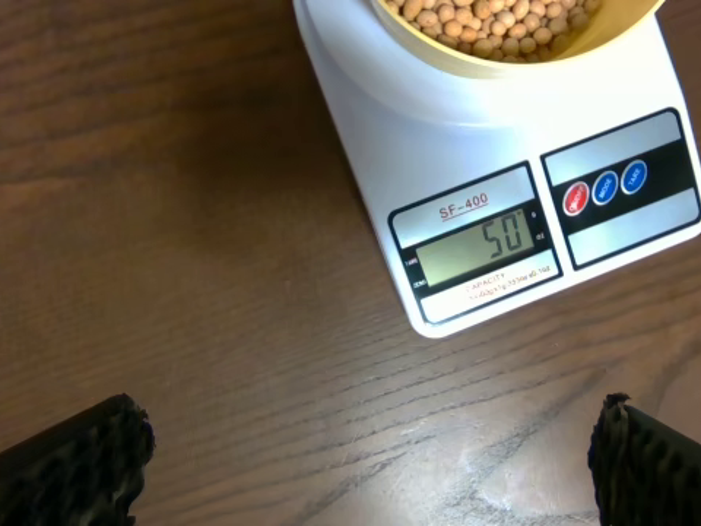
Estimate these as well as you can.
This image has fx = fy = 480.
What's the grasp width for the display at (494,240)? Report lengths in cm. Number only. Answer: 1.9
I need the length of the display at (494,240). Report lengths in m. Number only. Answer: 0.051
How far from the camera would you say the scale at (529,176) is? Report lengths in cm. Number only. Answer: 21.0
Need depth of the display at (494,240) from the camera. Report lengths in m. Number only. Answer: 0.212
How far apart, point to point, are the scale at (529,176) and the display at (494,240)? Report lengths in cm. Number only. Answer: 3.2
